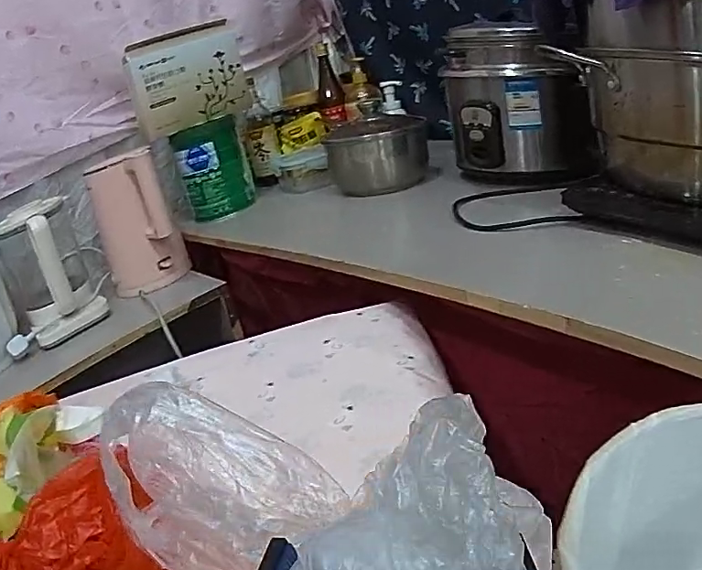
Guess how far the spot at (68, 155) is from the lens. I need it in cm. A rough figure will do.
I'd estimate 103 cm.
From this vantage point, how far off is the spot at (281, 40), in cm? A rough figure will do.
That's 130 cm.
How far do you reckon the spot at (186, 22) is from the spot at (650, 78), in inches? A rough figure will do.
They're about 39 in apart.
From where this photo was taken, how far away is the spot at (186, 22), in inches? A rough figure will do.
It's roughly 45 in from the lens.
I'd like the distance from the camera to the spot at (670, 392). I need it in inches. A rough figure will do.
The camera is 18 in from the spot at (670, 392).
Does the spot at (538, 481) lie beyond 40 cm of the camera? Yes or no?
yes
